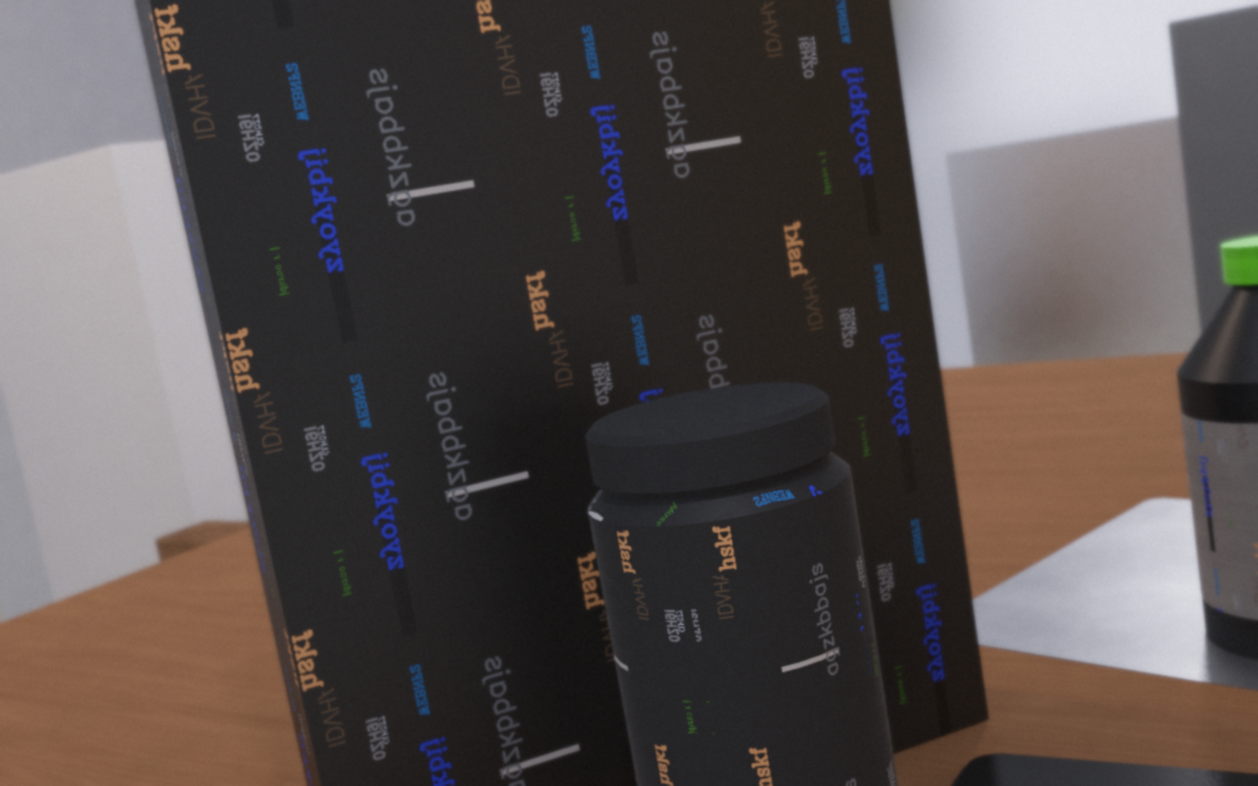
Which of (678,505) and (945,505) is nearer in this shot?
(678,505)

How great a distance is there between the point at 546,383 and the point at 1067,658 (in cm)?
23.7

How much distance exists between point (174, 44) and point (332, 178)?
0.051m

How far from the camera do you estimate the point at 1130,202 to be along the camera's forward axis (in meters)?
3.120

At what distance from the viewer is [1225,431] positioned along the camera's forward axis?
458 millimetres

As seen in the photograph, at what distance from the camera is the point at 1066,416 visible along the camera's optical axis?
89.3cm

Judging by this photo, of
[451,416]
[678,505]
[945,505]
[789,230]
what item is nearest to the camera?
[678,505]

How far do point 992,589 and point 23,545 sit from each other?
3442 millimetres

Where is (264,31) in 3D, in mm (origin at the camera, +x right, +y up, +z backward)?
(-95, 95, -353)

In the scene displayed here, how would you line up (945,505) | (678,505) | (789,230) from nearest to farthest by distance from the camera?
1. (678,505)
2. (789,230)
3. (945,505)

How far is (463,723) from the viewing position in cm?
38.8

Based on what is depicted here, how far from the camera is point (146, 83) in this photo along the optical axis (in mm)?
4512

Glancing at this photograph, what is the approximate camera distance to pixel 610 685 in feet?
1.328

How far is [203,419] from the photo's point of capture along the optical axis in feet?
8.477

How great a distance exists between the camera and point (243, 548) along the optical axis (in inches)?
36.38

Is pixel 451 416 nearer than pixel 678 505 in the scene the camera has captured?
No

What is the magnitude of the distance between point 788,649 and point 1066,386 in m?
0.742

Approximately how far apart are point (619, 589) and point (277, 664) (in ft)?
1.269

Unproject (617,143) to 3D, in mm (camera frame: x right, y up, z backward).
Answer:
(-3, 72, -392)

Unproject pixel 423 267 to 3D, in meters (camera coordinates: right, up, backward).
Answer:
(-0.057, 0.035, -0.374)

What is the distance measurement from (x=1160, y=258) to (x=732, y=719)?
3.074 meters

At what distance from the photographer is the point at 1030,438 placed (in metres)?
0.848

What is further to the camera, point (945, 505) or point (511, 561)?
point (945, 505)
